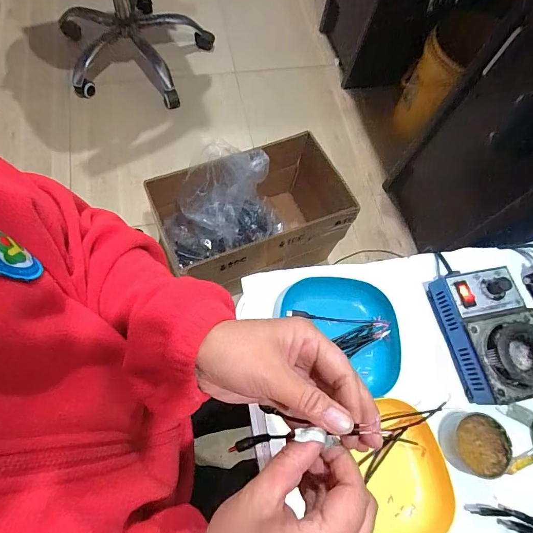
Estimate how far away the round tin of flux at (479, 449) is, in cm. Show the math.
Edge pixels: (439, 445), (511, 445)
True size ≈ 8.0 cm
Size in the image = 511 − 439 = 72 px
Focal length ≈ 350 px
Distance from the camera = focal length × true size ÷ size in the image = 350 × 8.0 ÷ 72 = 38.9 cm
